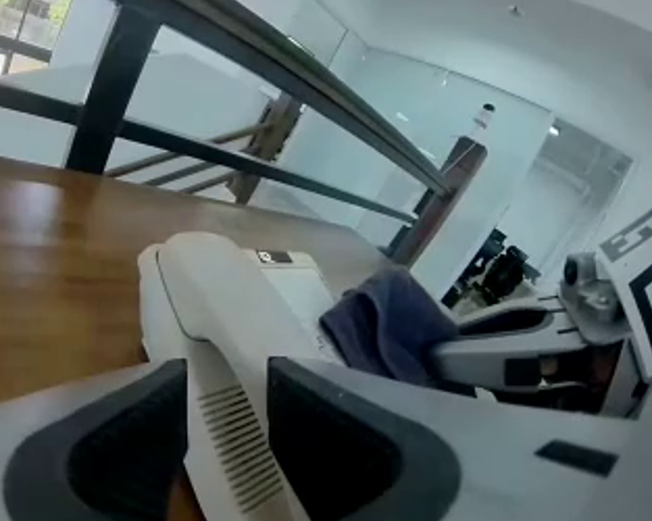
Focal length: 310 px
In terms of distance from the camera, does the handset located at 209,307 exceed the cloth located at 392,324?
no
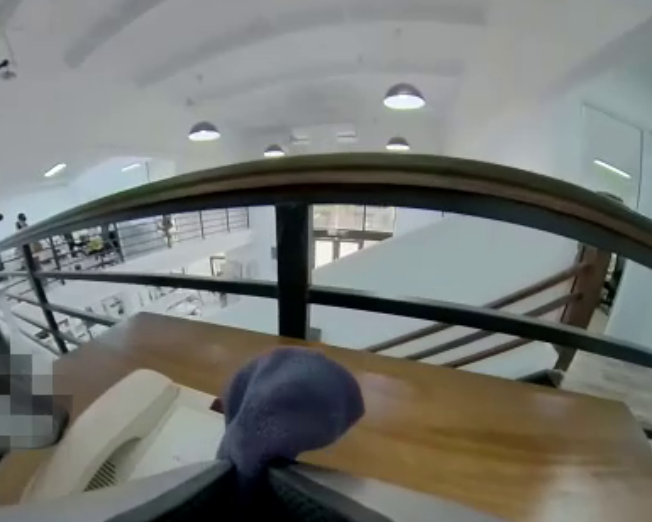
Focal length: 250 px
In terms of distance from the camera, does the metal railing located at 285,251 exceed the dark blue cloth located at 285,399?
yes
